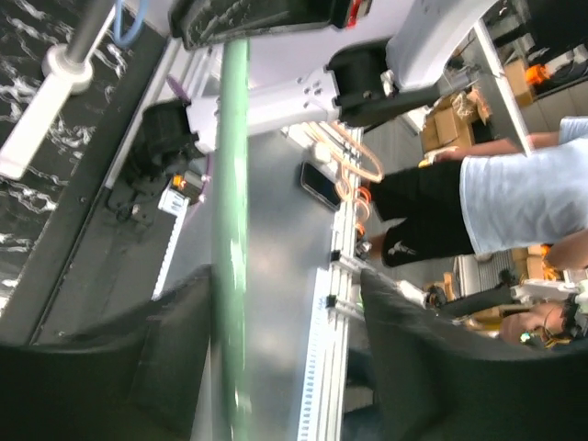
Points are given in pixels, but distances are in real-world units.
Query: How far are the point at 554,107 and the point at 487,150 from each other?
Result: 227 centimeters
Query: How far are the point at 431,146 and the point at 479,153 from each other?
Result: 226 centimeters
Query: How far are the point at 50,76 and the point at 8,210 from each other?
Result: 19 centimeters
